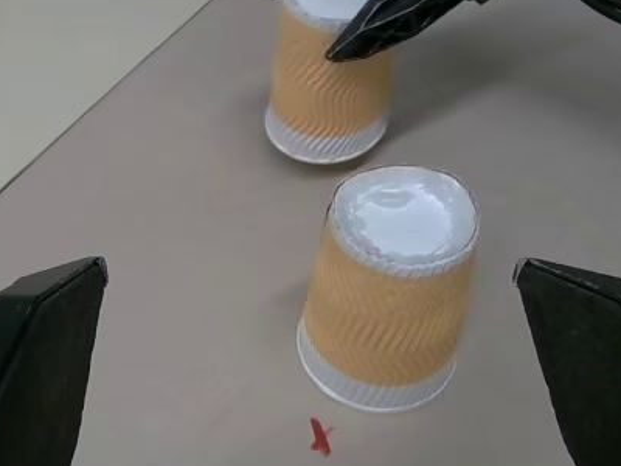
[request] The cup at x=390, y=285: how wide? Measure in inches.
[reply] 2.2 inches
